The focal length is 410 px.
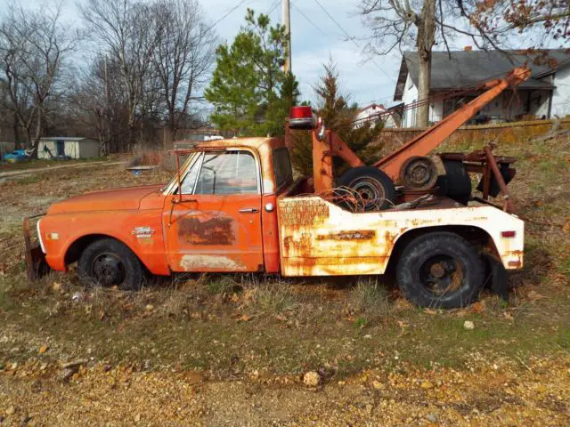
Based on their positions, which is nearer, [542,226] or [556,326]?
[556,326]

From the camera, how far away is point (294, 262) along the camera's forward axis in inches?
162

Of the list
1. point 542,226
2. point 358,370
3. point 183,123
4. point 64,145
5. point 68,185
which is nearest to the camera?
point 358,370

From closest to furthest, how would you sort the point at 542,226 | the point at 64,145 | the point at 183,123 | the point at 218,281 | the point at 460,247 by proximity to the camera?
1. the point at 460,247
2. the point at 218,281
3. the point at 542,226
4. the point at 64,145
5. the point at 183,123

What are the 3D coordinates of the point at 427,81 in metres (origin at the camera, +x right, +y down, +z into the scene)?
(6.66, -6.16, 18.97)

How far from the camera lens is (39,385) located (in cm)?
315

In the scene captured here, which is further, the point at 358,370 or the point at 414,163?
the point at 414,163

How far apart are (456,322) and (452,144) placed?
11.1m

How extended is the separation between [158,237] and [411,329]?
8.86ft

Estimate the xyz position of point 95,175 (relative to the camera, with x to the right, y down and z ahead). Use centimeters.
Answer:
(-824, -165, 1773)

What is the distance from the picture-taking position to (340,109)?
379 inches

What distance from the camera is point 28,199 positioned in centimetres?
1137

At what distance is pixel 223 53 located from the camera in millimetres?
13875

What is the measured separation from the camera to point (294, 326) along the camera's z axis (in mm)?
3875

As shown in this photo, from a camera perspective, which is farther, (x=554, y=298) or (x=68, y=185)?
(x=68, y=185)

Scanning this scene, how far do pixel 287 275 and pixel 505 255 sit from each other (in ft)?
6.94

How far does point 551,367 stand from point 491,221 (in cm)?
134

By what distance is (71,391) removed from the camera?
306cm

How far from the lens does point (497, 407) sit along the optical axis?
8.88 feet

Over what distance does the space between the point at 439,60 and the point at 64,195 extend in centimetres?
2469

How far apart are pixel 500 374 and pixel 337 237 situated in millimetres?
1752

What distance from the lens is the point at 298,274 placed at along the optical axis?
415 cm

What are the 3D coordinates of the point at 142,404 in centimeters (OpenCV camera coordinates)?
(-100, 135, 287)
